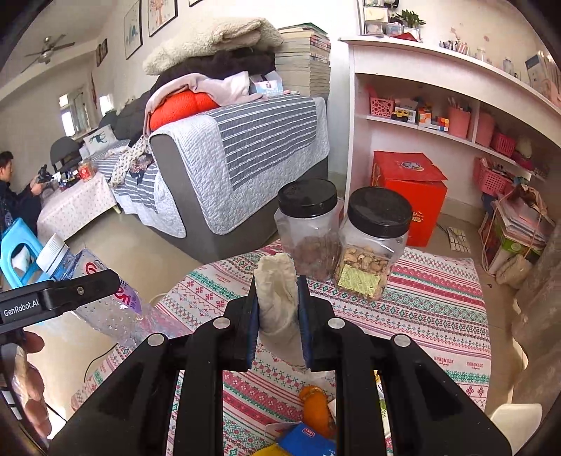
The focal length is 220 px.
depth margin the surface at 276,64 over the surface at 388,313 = 41.0 cm
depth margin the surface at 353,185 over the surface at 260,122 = 22.3 cm
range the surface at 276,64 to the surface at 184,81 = 42.7 cm
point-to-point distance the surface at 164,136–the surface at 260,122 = 27.2 cm
